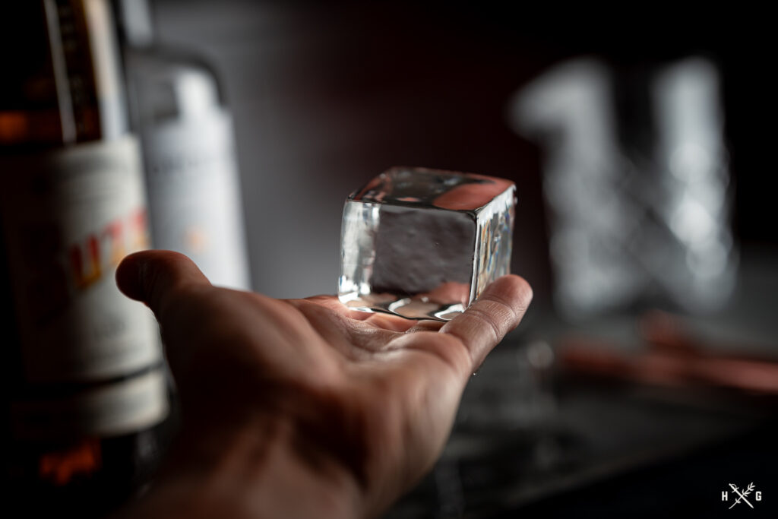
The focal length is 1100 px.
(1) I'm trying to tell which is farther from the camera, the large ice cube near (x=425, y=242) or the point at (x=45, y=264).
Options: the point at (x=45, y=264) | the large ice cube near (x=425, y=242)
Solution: the point at (x=45, y=264)
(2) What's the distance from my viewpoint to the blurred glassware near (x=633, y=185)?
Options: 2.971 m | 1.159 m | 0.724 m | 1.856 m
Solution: 0.724 m
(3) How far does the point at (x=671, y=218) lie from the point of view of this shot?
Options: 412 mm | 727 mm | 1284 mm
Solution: 727 mm
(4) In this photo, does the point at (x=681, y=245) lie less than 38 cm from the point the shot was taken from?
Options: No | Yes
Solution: No
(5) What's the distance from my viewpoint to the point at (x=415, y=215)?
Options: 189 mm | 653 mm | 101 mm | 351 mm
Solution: 351 mm
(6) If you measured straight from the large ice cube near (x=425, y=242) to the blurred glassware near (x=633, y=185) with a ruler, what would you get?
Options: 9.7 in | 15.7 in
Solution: 15.7 in
